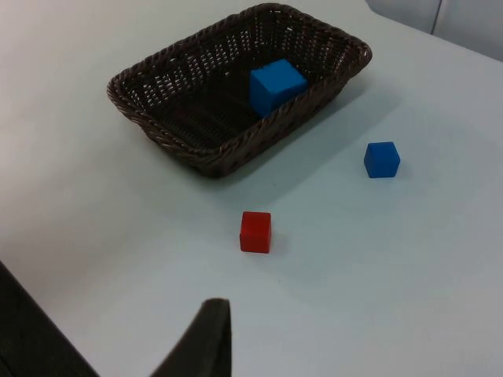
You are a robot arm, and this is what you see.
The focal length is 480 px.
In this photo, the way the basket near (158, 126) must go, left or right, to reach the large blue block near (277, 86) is right.
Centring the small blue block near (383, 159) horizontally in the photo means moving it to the left.
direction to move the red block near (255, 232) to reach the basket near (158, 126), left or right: left
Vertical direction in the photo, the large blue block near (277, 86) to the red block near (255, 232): down.
